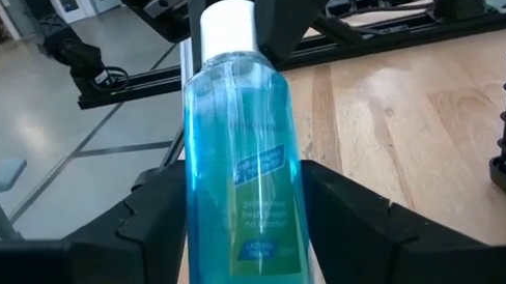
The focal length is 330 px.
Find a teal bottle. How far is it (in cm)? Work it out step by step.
Location: (240, 151)
Edges: (185, 152), (296, 147)
Size in the image = √((296 − 185)² + (152 − 147)²) = 111 px
Actual size ≈ 3.2 cm
Depth = focal length × actual size / size in the image = 330 × 3.2 / 111 = 9.5 cm
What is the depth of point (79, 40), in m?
0.60
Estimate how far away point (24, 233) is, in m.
1.75
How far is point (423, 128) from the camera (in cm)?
31.6
